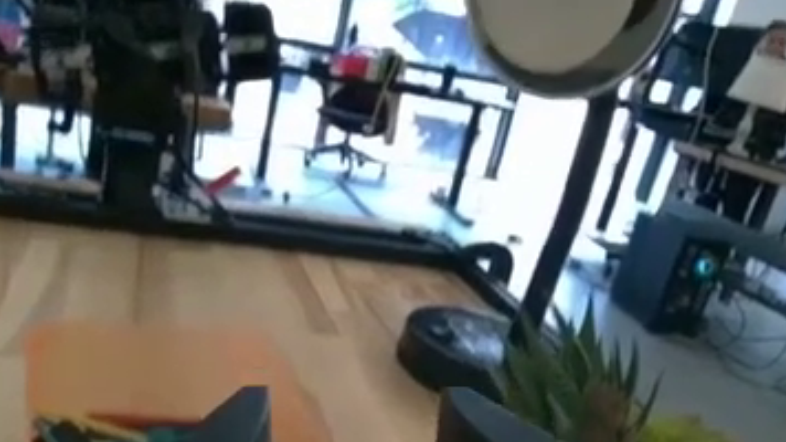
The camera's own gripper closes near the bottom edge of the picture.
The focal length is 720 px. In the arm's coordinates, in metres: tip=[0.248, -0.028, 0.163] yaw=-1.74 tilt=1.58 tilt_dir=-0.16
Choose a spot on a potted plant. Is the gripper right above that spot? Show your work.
Potted plant: at (568, 381)
Going straight down, the gripper lands: below the picture
Error right in the picture ≈ 0.132 m
Error up in the picture ≈ 0.223 m
Picture right, in the arm's axes = (cos(yaw), sin(yaw)) = (cos(-1.74), sin(-1.74)) = (-0.168, -0.986)
Picture up, in the arm's axes = (-sin(yaw), cos(yaw)) = (0.986, -0.168)
Move = error right × picture right + error up × picture up = 0.132 × (-0.168, -0.986) + 0.223 × (0.986, -0.168) = (0.198, -0.168) m
Goal = tip + move = (0.248, -0.028) + (0.198, -0.168) = (0.446, -0.196) m
Distance to move = √(0.198² + (-0.168)²) = 0.260 m
Lined up (within 0.02 m)? 0.260 ≥ 0.02, so no
